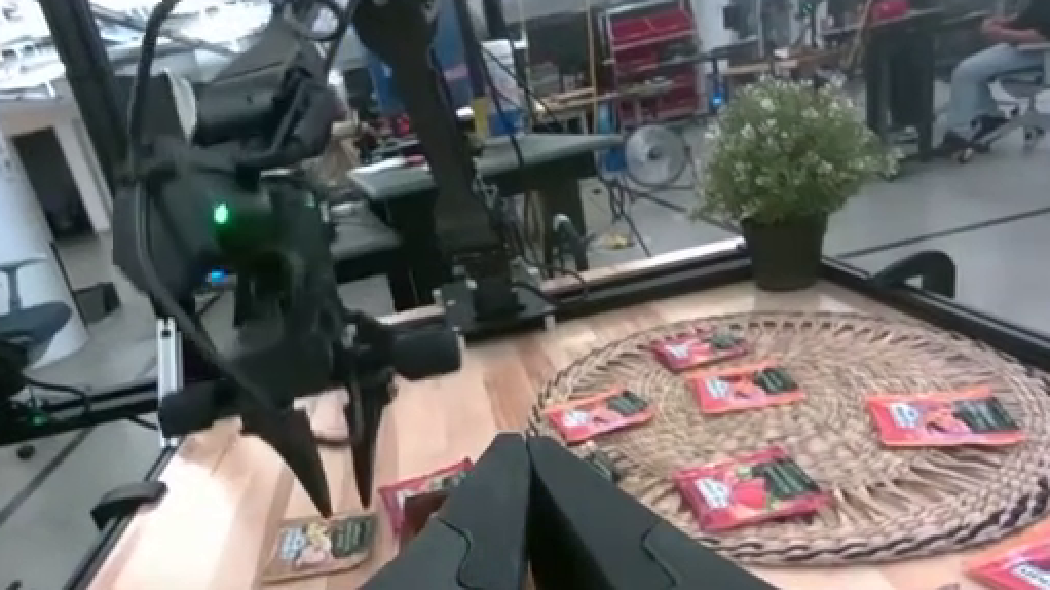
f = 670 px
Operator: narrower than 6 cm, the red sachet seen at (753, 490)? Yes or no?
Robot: No.
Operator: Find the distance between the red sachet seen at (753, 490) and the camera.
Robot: Around 41.0 cm.
